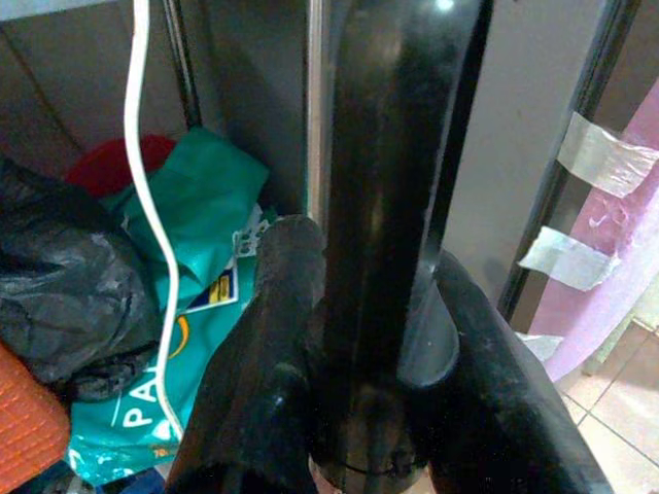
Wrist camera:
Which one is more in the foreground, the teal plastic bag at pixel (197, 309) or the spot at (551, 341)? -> the spot at (551, 341)
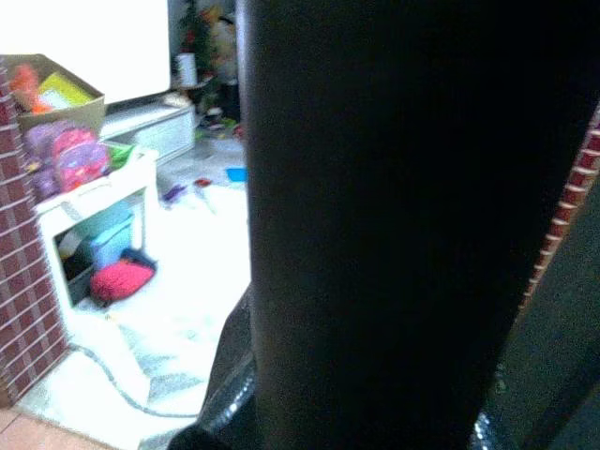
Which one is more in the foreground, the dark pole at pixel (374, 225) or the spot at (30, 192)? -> the dark pole at pixel (374, 225)
